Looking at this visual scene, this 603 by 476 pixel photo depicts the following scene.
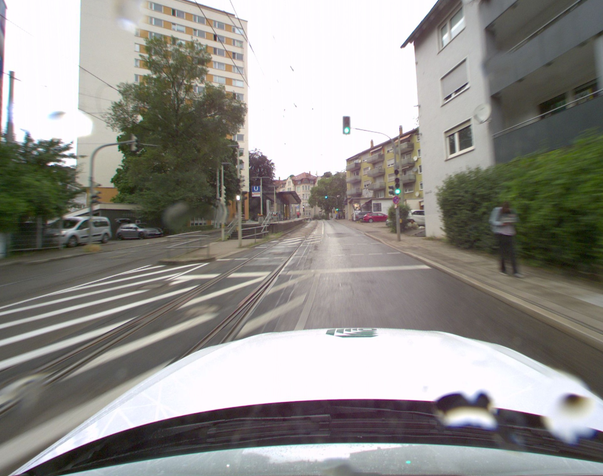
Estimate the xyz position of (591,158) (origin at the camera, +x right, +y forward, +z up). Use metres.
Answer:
(5.18, 4.72, 1.37)

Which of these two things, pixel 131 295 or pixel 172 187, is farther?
pixel 172 187

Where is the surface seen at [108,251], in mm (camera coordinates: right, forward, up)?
(-9989, 18302, -590)

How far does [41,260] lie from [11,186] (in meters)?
4.22

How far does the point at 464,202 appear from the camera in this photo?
1036 centimetres

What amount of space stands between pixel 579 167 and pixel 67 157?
25.7m

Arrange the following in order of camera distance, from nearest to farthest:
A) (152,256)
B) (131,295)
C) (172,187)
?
(131,295)
(152,256)
(172,187)

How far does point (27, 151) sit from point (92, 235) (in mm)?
6355

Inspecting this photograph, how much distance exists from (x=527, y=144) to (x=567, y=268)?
17.2 ft

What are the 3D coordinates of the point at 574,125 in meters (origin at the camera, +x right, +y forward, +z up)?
(7.95, 7.72, 3.21)

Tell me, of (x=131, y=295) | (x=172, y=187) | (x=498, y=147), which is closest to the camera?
(x=131, y=295)

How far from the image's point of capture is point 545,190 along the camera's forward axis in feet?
18.8

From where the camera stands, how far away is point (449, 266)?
7.37m

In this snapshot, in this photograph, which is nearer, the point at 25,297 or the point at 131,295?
the point at 131,295

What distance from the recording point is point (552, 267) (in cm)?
624

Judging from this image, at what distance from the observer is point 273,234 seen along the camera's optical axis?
23823 mm

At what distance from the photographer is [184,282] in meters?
8.16

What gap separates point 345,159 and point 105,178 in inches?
1746

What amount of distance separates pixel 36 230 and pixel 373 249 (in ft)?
53.7

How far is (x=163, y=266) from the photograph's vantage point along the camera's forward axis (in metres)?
10.8

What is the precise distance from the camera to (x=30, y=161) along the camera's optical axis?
19.0 metres

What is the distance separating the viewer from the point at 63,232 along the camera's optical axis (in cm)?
1952

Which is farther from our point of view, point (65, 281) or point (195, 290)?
point (65, 281)
